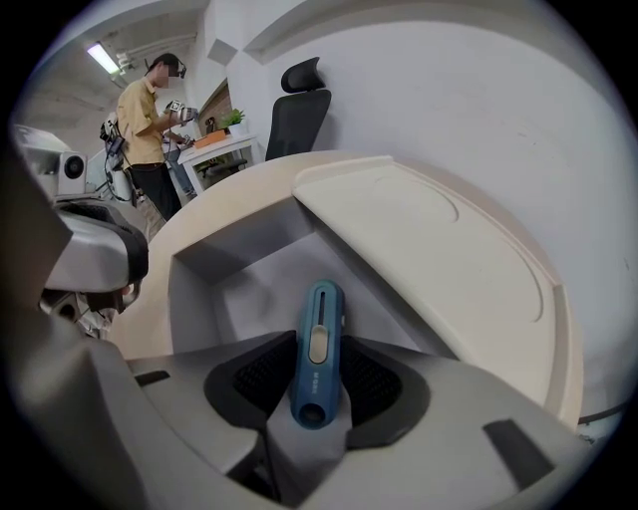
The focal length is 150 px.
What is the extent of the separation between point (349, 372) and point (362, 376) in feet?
0.045

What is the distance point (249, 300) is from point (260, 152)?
1.394m

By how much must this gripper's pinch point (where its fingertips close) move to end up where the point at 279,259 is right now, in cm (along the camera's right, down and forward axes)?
(-3.8, -5.0, 5.9)

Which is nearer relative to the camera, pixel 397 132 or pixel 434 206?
pixel 434 206

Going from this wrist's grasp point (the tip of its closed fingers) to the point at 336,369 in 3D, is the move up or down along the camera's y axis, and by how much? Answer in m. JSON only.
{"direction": "down", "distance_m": 0.023}

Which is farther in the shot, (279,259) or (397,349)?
(279,259)

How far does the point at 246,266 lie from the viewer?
0.160 metres

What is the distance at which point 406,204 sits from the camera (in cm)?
12.9

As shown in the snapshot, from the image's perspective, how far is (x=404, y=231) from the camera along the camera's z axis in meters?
0.108

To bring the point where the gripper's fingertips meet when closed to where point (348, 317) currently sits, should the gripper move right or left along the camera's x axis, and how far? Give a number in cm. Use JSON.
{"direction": "right", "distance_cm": 3.3}

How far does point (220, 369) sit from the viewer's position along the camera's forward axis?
4.9cm

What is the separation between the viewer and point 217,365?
1.96 inches

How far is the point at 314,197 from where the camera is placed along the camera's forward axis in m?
0.128

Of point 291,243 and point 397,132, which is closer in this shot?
point 291,243

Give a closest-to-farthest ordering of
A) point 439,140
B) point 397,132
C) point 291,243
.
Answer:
point 291,243
point 439,140
point 397,132

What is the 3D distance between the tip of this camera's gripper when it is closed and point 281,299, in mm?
44

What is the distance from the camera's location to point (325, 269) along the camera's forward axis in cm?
15.7

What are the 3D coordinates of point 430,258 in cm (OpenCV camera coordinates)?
(7.9, 0.1, 9.3)

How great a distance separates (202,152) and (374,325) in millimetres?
1348

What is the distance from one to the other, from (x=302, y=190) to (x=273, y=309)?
0.114m

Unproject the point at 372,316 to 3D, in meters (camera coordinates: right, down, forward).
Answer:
(0.047, 0.053, 0.126)

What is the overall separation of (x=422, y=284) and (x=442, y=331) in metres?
0.030

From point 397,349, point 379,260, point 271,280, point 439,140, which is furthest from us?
point 439,140

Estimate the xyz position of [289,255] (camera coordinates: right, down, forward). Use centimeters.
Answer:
(-3.4, -0.2, 16.9)

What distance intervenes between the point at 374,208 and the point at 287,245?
0.346 feet

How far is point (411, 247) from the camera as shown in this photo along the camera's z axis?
0.099m

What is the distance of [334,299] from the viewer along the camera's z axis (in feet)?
0.362
